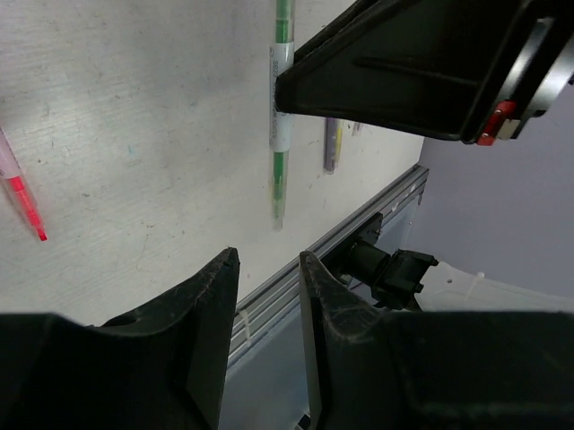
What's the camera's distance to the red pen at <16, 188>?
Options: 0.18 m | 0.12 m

0.18 m

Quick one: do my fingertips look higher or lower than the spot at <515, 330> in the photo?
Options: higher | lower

higher

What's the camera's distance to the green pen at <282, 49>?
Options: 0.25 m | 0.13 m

0.13 m

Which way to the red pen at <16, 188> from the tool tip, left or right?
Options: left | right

left

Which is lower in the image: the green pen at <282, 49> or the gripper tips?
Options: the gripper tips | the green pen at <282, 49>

the gripper tips

